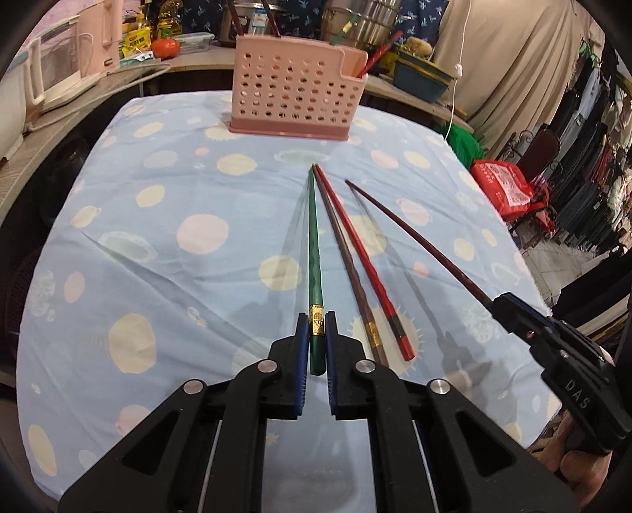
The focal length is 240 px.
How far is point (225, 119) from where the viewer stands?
323 millimetres

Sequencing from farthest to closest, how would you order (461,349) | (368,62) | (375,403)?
(368,62), (461,349), (375,403)

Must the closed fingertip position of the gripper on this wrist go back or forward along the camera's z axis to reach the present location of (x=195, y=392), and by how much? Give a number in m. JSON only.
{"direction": "back", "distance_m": 0.068}

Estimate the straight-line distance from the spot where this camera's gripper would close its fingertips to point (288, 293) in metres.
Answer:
0.060

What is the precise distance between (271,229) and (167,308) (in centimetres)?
11.4

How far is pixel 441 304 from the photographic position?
0.702 feet

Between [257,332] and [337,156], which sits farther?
[337,156]

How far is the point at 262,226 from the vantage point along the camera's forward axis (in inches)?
8.59

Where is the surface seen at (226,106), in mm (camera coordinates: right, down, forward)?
(-160, -268, 353)

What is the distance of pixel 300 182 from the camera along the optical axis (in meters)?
0.264

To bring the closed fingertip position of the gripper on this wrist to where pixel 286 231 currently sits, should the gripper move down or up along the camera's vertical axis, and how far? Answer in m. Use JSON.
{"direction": "up", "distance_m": 0.057}

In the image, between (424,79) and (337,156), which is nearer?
(337,156)

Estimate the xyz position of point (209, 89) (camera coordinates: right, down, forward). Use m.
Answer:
(-0.324, -0.509, 0.561)

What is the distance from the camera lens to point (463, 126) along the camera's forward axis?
2.185 feet

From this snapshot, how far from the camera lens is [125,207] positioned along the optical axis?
0.193 meters

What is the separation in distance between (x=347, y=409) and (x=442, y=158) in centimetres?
49.8

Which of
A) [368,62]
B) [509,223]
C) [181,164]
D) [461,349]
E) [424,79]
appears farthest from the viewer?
[509,223]

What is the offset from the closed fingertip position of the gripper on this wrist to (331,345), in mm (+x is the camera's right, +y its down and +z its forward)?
(6, 1, -38)

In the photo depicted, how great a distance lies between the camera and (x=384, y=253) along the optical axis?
0.232 m

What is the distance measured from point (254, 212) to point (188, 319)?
0.118 meters

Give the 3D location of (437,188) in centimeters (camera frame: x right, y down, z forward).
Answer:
(18.7, -10.4, 33.3)

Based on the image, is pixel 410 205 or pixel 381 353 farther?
pixel 410 205

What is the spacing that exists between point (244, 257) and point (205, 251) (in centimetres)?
3.5

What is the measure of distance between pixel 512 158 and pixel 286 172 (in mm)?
1348

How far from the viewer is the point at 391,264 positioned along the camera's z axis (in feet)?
0.742

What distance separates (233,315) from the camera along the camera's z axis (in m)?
0.166

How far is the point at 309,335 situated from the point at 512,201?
1.110m
